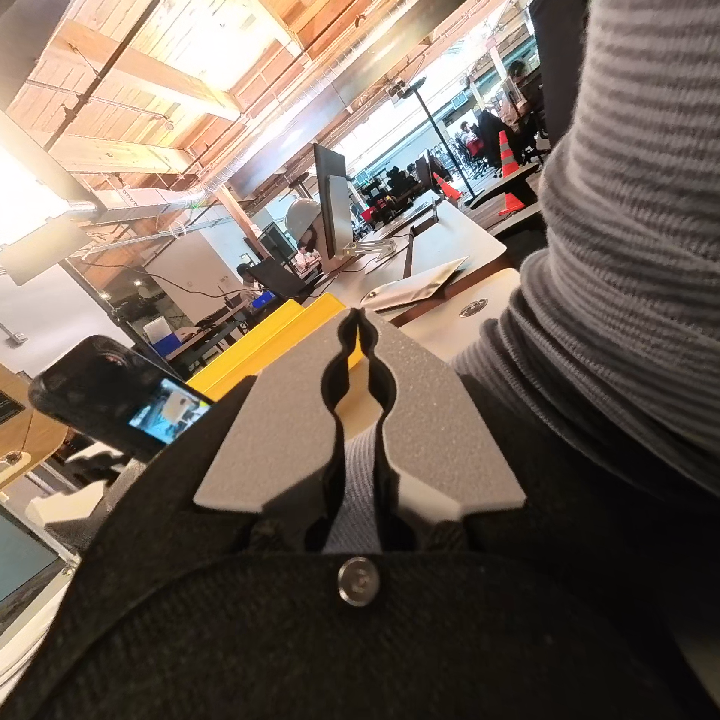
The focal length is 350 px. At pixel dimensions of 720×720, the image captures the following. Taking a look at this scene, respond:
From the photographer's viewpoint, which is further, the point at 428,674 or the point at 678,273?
the point at 678,273

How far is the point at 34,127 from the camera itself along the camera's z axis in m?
3.468

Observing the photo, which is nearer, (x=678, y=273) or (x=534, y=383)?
(x=678, y=273)

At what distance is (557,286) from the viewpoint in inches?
4.08

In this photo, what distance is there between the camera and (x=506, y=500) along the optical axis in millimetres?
66

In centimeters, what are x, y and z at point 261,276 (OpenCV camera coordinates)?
(-65.5, -56.1, 229.2)

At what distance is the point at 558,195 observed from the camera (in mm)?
90

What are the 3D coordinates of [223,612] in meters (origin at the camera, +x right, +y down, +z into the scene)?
(-0.018, 0.034, 0.049)

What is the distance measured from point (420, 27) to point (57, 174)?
6.124 m

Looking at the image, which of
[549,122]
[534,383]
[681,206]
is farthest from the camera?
[549,122]

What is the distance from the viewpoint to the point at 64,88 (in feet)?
10.677

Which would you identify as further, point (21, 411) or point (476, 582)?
point (21, 411)

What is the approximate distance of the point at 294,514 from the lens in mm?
68

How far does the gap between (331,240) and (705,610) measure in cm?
97.3

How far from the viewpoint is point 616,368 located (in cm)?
9.3

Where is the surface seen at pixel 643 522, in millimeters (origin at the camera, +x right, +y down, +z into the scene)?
(107, 61, 133)

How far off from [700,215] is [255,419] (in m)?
0.102

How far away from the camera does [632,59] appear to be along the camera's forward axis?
66 millimetres

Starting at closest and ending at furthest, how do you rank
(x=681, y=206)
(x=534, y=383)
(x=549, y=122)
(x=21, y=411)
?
(x=681, y=206)
(x=534, y=383)
(x=21, y=411)
(x=549, y=122)

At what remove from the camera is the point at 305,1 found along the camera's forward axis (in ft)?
14.253

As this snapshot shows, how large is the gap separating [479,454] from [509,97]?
5.122 m

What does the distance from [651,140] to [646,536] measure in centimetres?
13.4
